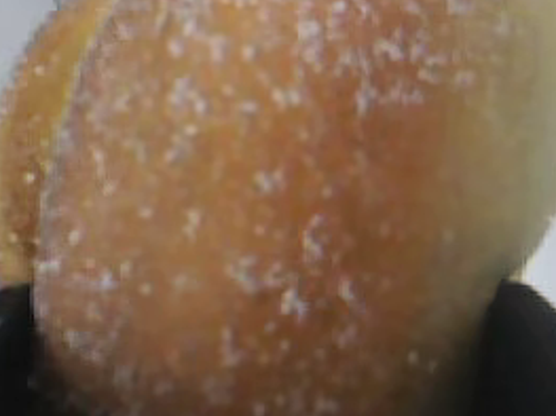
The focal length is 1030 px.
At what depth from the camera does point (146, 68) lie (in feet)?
0.319

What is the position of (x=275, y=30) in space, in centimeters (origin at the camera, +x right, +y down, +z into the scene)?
(0.0, -1.7, 9.6)

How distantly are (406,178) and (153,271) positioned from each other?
0.025m

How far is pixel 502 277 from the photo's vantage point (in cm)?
11.5

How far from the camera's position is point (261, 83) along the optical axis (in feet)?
0.310

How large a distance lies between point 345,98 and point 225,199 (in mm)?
15

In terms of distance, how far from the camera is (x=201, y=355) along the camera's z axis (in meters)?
0.093

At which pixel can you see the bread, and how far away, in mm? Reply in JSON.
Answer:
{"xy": [286, 201], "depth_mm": 94}

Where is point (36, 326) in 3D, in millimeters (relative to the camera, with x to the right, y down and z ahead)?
(-25, 12, 107)

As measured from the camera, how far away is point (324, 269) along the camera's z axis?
94 millimetres

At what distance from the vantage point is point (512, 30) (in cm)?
10.8

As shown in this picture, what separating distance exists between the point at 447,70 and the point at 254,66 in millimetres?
20

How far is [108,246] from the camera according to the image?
0.314ft

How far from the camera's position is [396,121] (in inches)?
3.83

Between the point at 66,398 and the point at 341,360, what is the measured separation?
1.06 inches
